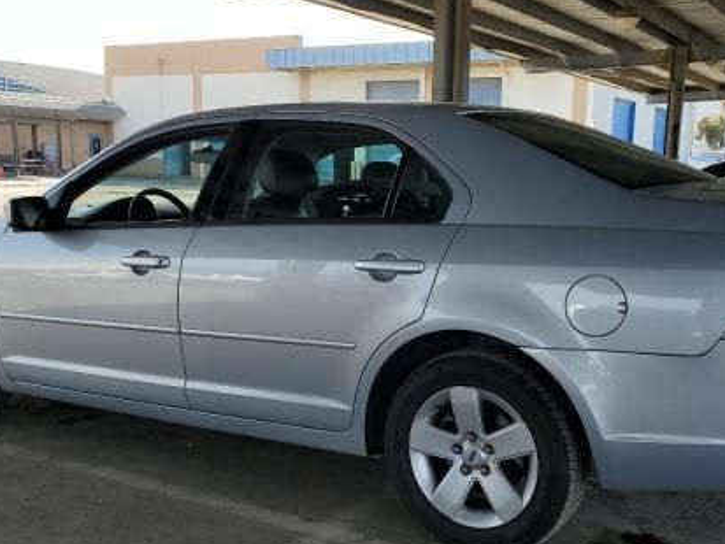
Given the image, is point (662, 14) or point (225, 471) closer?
point (225, 471)

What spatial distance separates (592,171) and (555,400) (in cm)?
88

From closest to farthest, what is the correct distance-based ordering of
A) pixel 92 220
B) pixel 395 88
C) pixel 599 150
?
1. pixel 599 150
2. pixel 92 220
3. pixel 395 88

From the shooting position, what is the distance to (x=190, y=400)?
158 inches

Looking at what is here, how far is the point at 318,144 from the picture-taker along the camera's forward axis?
394 cm

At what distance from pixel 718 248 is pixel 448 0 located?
8.32 meters

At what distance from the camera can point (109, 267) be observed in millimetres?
4212

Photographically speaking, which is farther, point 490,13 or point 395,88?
point 395,88

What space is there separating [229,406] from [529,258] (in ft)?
4.93

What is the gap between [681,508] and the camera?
386 cm

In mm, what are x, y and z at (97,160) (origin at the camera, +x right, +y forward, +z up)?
(-1266, 4499, 530)

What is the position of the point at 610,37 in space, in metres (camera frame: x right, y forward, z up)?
(4.78, 17.73, 4.51)

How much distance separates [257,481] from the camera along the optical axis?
13.7 feet

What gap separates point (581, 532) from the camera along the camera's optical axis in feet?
11.8

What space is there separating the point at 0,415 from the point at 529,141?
3428mm

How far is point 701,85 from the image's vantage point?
25.4 m

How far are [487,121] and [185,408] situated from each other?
5.90 ft

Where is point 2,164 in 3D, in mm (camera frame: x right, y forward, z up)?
(-18055, 47488, 5377)

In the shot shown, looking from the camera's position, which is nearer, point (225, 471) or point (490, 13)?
point (225, 471)

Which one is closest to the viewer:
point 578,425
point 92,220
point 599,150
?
point 578,425

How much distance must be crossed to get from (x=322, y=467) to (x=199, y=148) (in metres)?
1.61

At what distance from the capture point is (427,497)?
134 inches

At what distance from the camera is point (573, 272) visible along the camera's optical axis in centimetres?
306
